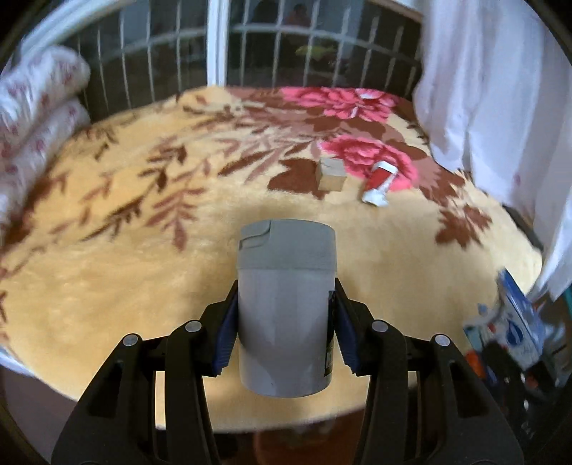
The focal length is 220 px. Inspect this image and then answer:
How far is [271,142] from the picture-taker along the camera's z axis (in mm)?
361

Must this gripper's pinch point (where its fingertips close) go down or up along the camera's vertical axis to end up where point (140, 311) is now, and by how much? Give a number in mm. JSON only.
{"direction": "down", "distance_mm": 30}

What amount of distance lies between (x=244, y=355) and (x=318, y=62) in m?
0.820

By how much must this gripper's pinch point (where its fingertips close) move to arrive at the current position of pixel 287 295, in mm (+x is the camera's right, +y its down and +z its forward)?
(0, -10, -48)

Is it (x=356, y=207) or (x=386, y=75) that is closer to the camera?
(x=356, y=207)

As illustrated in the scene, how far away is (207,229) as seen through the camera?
0.227 m

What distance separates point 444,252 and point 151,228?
13.72 inches

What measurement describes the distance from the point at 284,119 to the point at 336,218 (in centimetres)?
29.7

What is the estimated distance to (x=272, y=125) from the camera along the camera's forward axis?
41.2 centimetres

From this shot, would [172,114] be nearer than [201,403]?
No

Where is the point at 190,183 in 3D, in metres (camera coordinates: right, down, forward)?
(-0.134, -0.068, 0.279)

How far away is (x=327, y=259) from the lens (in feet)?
0.299

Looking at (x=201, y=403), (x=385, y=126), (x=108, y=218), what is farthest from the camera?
(x=385, y=126)

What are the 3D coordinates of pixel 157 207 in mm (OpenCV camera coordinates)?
(-167, -32, 245)

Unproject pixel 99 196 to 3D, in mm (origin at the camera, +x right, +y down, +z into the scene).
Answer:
(-283, -55, 239)

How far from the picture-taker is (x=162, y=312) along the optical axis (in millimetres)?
147

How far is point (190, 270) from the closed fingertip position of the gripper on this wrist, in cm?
9.7

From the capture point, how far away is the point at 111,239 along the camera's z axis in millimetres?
193

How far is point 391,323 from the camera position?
15.5 cm

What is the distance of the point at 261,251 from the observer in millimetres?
89

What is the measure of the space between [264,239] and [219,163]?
26.0 centimetres

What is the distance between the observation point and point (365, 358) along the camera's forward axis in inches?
2.49

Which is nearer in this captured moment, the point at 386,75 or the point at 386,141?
the point at 386,141

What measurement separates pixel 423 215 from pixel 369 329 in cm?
27.4

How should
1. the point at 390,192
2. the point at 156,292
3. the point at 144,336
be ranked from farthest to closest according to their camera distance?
the point at 390,192, the point at 156,292, the point at 144,336

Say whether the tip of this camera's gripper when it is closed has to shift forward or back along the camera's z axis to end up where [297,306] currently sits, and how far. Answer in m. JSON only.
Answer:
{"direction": "back", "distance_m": 0.048}

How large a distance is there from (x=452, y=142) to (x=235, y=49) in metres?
0.687
